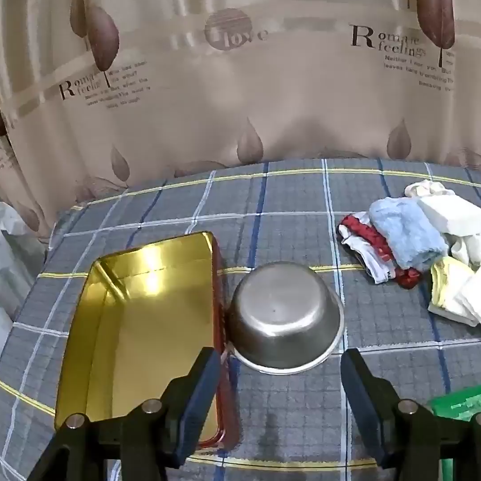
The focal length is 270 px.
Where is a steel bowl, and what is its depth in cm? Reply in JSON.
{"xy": [285, 318], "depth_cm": 23.9}
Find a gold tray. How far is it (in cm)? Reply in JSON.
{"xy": [146, 314], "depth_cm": 29.8}
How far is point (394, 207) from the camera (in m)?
0.312
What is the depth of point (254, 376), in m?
0.245
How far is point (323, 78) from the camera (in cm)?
35.6
